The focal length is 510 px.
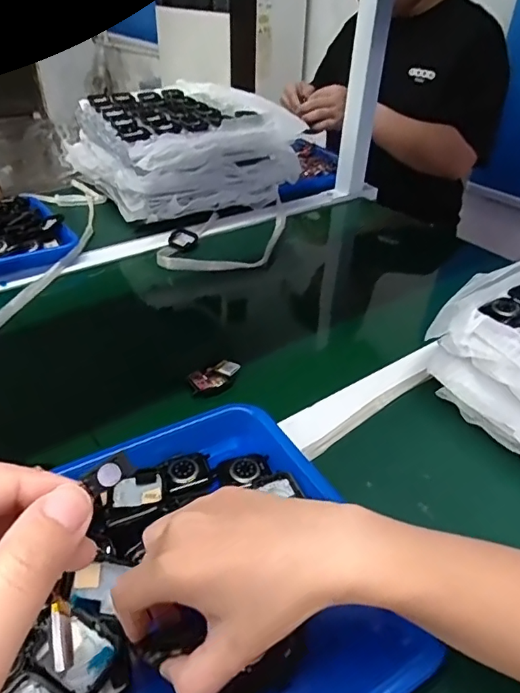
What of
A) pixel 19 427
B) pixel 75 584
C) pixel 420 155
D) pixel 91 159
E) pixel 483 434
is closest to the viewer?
pixel 75 584

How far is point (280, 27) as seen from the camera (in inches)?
62.15

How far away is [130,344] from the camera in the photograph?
128.5cm

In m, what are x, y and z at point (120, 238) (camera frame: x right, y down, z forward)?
(-0.219, -0.169, 0.798)

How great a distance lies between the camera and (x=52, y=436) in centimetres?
117.6

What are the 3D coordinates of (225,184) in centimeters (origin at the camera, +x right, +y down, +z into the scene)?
(-5.7, -26.7, 83.6)

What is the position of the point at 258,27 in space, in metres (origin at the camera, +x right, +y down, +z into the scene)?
(-0.005, -0.977, 1.551)

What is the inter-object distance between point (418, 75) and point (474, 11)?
141mm

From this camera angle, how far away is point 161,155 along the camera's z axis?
0.752m

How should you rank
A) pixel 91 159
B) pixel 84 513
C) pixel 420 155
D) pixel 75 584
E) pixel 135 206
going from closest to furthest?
pixel 84 513, pixel 75 584, pixel 135 206, pixel 91 159, pixel 420 155

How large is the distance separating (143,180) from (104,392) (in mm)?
652

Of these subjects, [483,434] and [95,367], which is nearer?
[483,434]

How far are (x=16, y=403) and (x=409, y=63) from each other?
1111 millimetres

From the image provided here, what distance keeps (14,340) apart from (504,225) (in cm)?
115.9

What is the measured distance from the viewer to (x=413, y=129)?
0.964m

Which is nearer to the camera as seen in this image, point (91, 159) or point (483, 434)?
point (483, 434)

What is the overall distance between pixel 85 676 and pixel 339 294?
873mm

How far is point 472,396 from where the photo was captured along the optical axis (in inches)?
18.34

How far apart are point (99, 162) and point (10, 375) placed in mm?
530

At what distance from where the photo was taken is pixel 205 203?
0.840 meters

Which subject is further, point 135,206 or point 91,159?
point 91,159

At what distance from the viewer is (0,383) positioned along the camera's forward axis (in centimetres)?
110.7

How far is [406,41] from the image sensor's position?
41.42 inches
